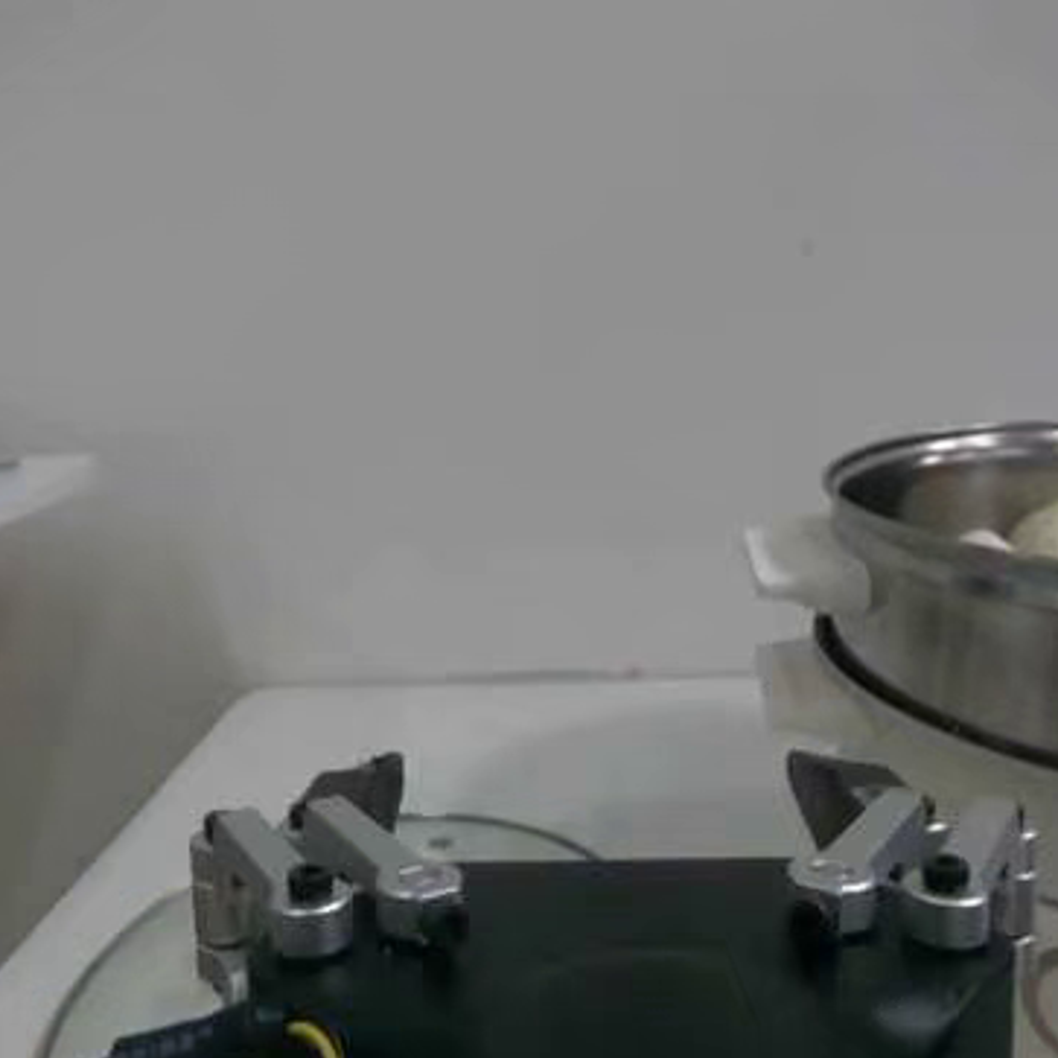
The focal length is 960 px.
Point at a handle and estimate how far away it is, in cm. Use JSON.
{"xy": [808, 575], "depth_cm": 38.9}
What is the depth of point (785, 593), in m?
0.39
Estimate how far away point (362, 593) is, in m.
0.77
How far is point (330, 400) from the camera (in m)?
0.73
